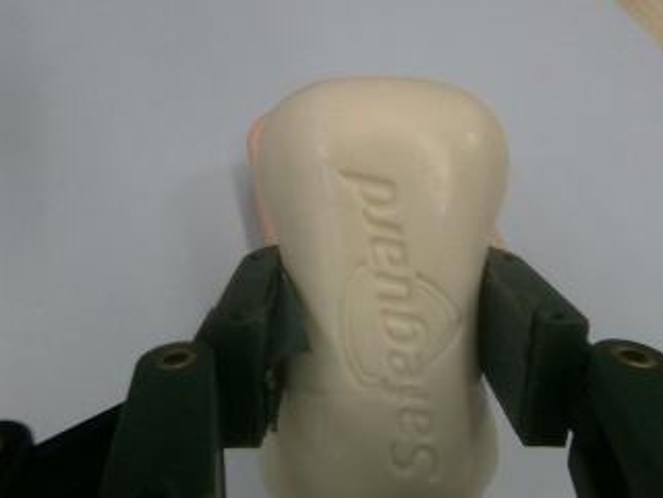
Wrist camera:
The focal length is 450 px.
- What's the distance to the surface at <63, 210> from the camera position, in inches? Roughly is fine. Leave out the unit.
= 8
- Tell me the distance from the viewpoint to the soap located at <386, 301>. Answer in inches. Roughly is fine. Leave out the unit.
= 3
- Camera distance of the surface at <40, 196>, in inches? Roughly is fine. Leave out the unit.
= 8
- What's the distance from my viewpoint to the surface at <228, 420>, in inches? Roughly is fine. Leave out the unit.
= 3
